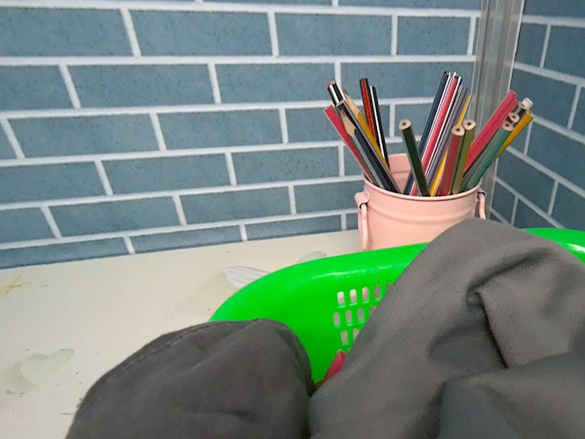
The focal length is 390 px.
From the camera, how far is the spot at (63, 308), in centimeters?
It's about 40.3 centimeters away.
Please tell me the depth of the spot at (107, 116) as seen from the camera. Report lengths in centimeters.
It's about 46.1 centimeters away.
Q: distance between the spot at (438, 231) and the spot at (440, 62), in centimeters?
approx 26.6 centimeters
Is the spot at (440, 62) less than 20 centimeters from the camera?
No.
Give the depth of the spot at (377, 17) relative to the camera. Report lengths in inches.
Looks like 17.1 inches.
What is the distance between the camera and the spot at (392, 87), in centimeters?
It's about 46.2 centimeters away.
